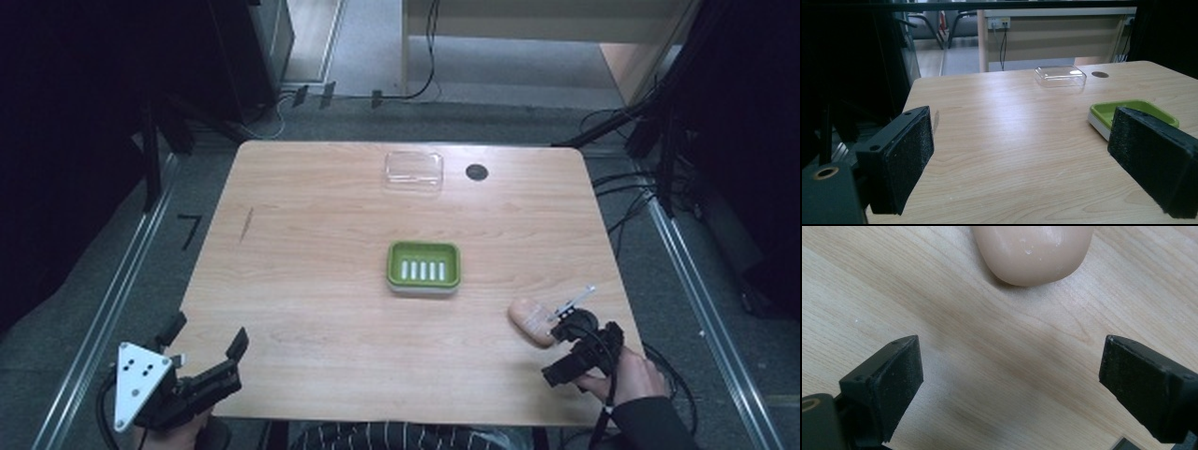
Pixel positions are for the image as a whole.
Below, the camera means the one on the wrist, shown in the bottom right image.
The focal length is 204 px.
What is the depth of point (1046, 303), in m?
0.11
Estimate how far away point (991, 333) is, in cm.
11.4
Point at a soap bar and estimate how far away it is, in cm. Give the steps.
Pixel: (1034, 251)
Edge pixels: (982, 256), (1084, 256)
Apparent span = 1084 - 982 = 102 px
True span ≈ 4.6 cm
Distance = focal length × true span / apparent span = 204 × 4.6 / 102 = 9.2 cm
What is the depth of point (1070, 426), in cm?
12.8
